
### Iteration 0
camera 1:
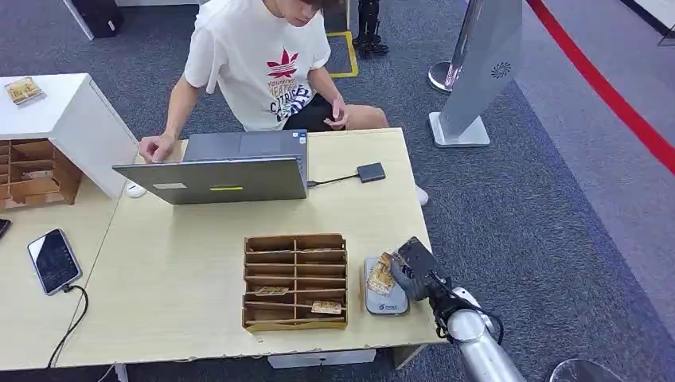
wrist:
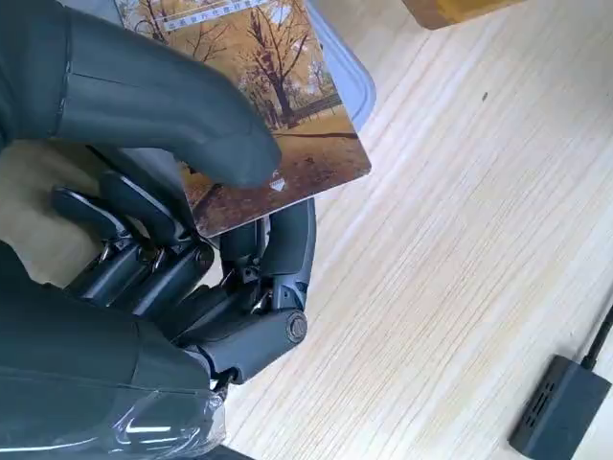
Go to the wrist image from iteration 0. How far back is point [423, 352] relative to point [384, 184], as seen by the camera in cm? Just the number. 3.8
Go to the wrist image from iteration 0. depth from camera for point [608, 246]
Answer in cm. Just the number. 28.9

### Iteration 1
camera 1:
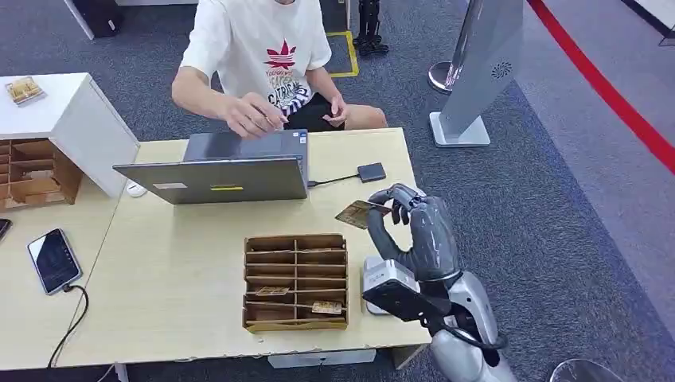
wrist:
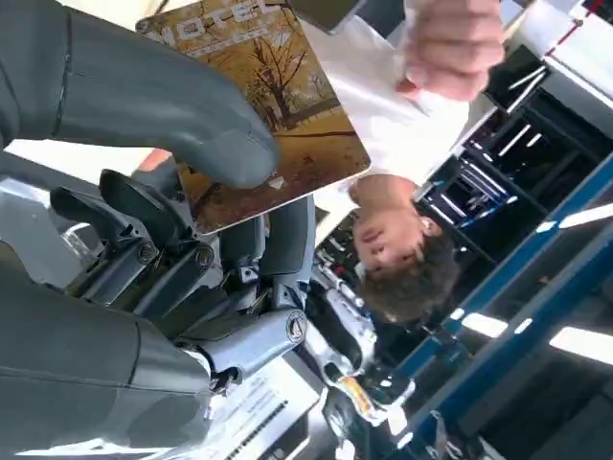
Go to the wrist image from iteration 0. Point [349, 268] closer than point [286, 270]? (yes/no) no
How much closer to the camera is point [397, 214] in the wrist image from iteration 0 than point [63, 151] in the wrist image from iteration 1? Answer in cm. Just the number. 30.2
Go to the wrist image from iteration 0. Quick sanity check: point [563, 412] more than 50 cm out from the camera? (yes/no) no
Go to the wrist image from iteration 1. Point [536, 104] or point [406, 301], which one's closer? point [406, 301]
